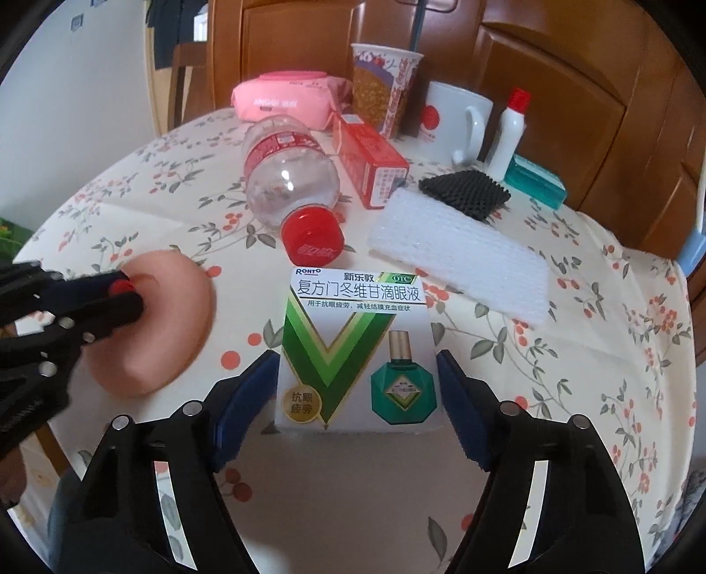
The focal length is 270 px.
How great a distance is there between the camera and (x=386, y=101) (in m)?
0.265

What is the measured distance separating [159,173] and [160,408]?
26.9 centimetres

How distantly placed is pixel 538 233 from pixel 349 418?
263 mm

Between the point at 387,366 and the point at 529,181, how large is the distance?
32.2 cm

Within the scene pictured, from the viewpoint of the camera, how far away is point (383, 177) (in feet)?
0.622

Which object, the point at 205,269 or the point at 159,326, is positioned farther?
the point at 205,269

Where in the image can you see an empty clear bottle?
[287,172]

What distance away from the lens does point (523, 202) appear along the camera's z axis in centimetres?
26.9

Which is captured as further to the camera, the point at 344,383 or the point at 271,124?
the point at 271,124

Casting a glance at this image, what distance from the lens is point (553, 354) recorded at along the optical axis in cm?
14.2

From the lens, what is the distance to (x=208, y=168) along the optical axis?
0.243 metres

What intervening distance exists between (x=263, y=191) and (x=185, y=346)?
9.8 centimetres

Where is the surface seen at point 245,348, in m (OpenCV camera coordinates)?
(-0.054, 0.030, 0.129)

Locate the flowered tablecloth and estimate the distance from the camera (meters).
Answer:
[574,375], 0.132 meters

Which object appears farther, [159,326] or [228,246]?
[228,246]

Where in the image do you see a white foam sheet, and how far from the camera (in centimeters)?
[459, 261], 16.1 centimeters

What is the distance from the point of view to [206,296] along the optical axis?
0.138 metres

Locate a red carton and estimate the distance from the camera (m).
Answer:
(371, 164), 0.185 m

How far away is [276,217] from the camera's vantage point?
160 mm

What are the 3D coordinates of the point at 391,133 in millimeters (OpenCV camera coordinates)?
(52, -201, 307)

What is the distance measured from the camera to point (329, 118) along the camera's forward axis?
0.297 m
